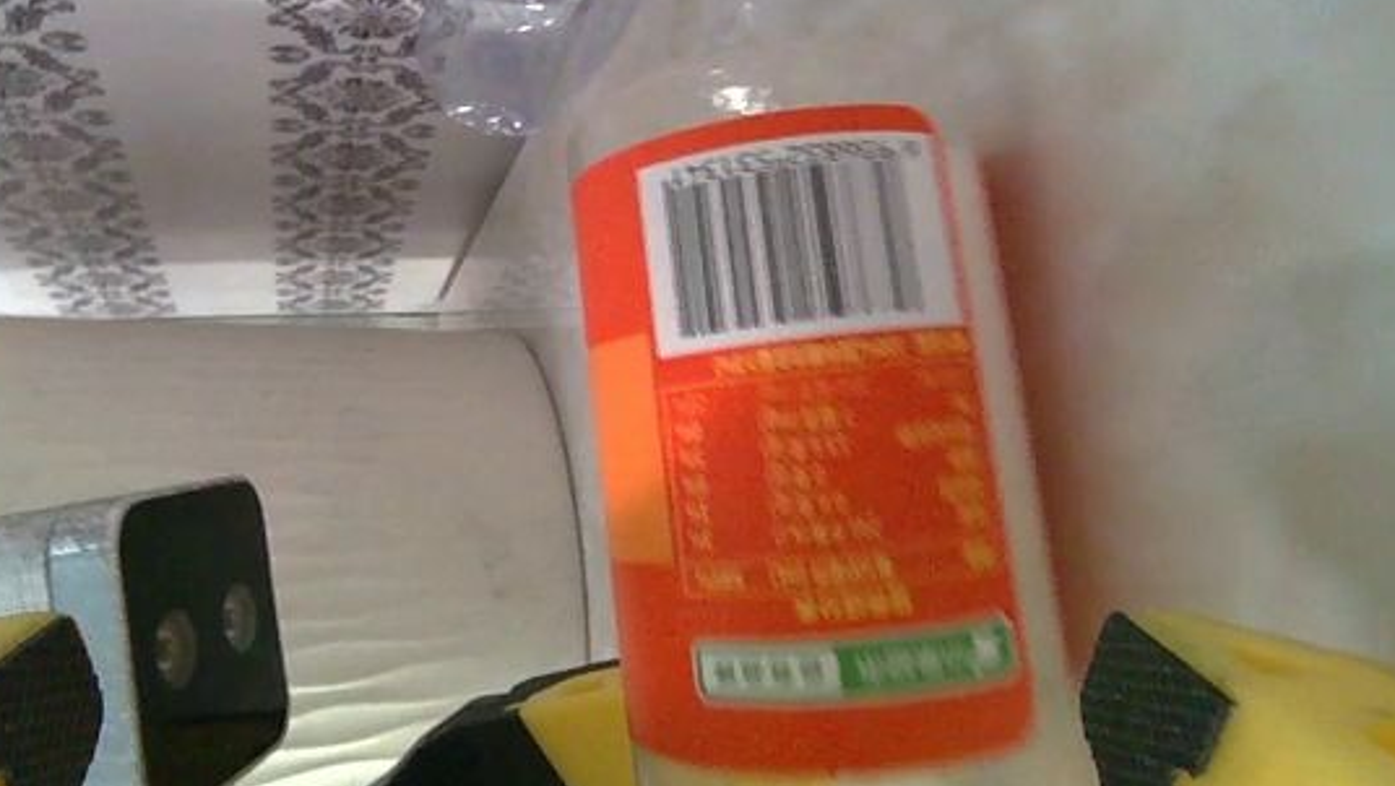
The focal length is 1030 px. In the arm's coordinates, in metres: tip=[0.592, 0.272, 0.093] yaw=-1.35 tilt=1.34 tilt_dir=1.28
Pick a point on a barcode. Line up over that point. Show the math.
Barcode: at (784, 248)
Spot straight below the gripper: (1231, 599)
Offset right in the picture ≈ -0.021 m
Offset up in the picture ≈ 0.040 m
Picture right, in the arm's axes = (cos(yaw), sin(yaw)) = (cos(-1.35), sin(-1.35)) = (0.219, -0.976)
Picture up, in the arm's axes = (-sin(yaw), cos(yaw)) = (0.976, 0.219)
Move = offset right * picture right + offset up * picture up = -0.021 * (0.219, -0.976) + 0.040 * (0.976, 0.219) = (0.034, 0.029) m
Goal = tip + move = (0.592, 0.272) + (0.034, 0.029) = (0.626, 0.301) m
Length of the move = sqrt(0.034^2 + 0.029^2) = 0.045 m
Already lined up (within 0.02 m)? 0.045 >= 0.02, so no
